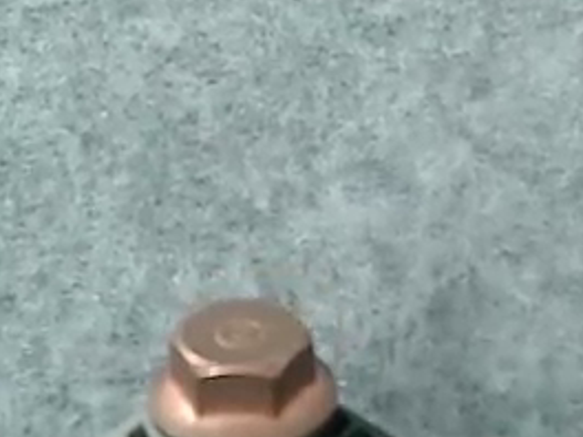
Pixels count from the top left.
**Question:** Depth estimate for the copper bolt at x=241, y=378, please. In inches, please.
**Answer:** 4 in.

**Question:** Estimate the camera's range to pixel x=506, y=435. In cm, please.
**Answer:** 16 cm.

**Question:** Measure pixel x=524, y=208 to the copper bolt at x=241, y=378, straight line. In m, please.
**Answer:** 0.09 m.

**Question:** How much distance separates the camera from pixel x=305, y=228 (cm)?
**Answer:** 18 cm.

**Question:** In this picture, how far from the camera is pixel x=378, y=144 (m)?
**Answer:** 0.19 m.

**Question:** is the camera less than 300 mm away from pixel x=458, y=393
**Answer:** Yes.

